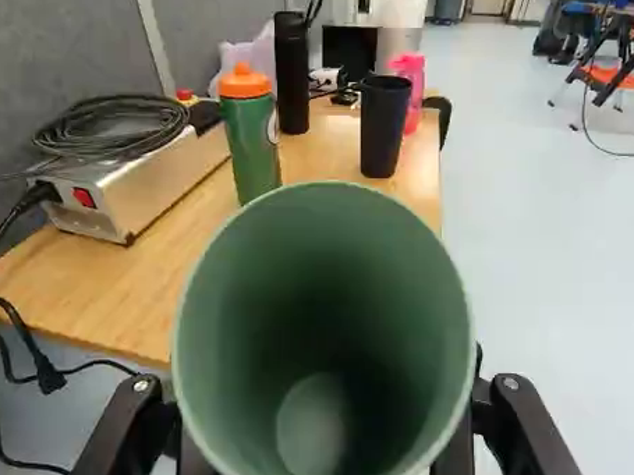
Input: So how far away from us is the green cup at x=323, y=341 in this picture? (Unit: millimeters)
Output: 180 millimeters
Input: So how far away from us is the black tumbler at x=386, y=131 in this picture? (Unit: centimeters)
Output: 56.8 centimeters
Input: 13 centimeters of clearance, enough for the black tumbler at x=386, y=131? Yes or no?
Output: yes
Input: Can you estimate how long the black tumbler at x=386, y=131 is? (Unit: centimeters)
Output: 17.7 centimeters
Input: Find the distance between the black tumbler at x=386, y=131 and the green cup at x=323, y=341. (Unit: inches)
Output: 18.2 inches
